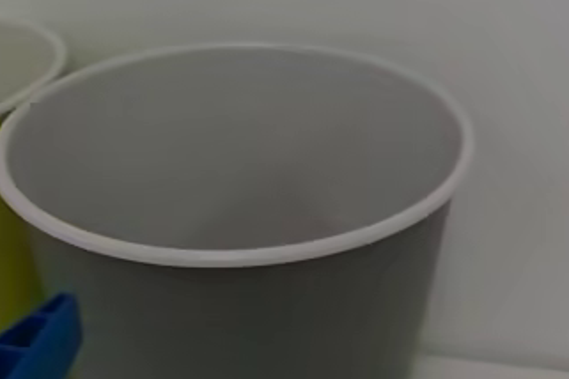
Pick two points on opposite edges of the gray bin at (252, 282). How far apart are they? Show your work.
Physical size ≈ 16.5 cm
Opposite edges: (76, 372), (438, 241)
Size in pixels = √((438 - 76)² + (372 - 241)²) = 385 px
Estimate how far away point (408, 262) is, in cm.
26.6
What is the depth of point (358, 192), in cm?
40.6
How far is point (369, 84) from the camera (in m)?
0.389
